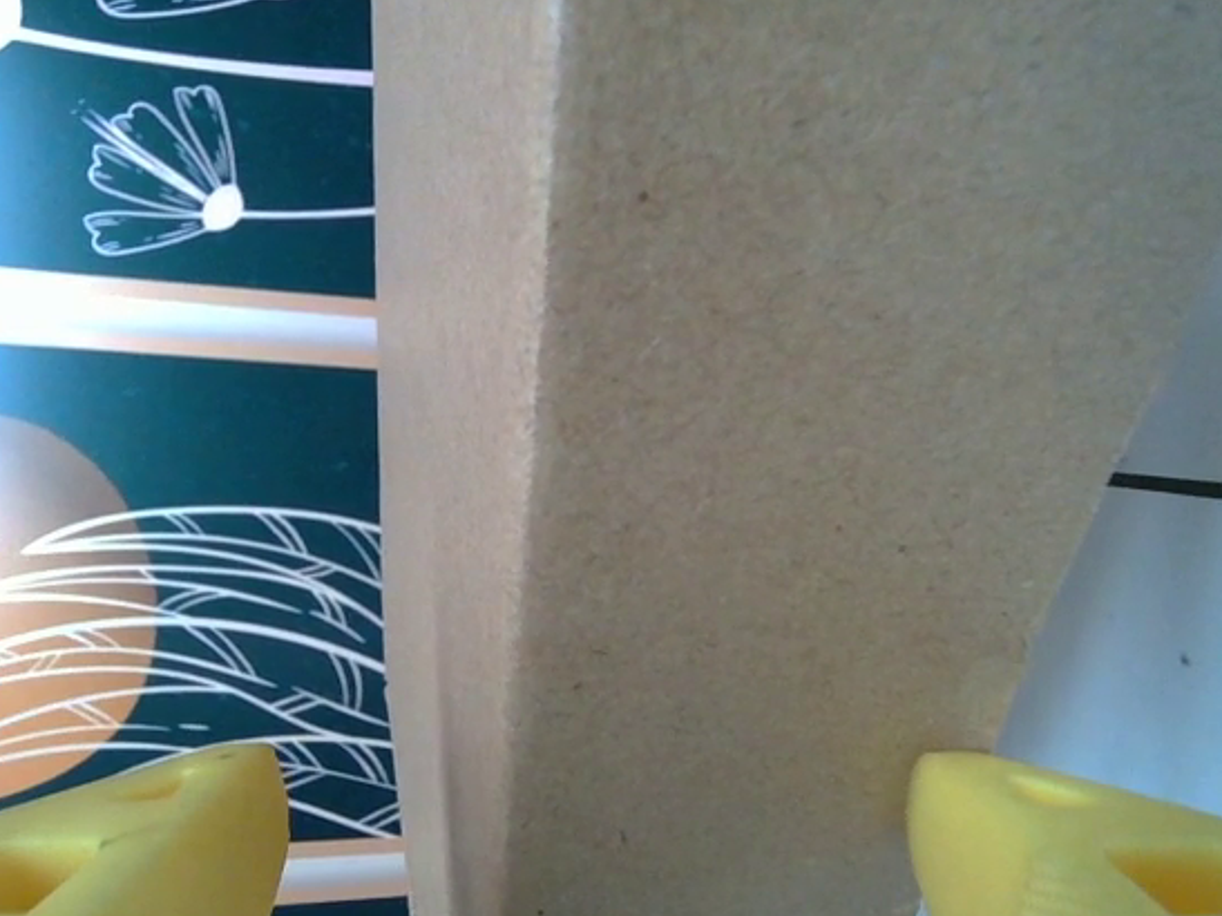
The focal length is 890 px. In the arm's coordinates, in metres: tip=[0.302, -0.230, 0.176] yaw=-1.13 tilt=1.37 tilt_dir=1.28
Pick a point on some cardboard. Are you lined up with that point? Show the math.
Cardboard: at (798, 240)
Spot straight below the gripper: (608, 789)
Offset right in the picture ≈ 0.046 m
Offset up in the picture ≈ 0.040 m
Picture right, in the arm's axes = (cos(yaw), sin(yaw)) = (cos(-1.13), sin(-1.13)) = (0.427, -0.904)
Picture up, in the arm's axes = (-sin(yaw), cos(yaw)) = (0.904, 0.427)
Move = offset right × picture right + offset up × picture up = 0.046 × (0.427, -0.904) + 0.040 × (0.904, 0.427) = (0.056, -0.025) m
New position = tip + move = (0.302, -0.230) + (0.056, -0.025) = (0.358, -0.255) m
Distance to move = √(0.056² + (-0.025)²) = 0.061 m
Lined up (within 0.02 m)? 0.061 ≥ 0.02, so no
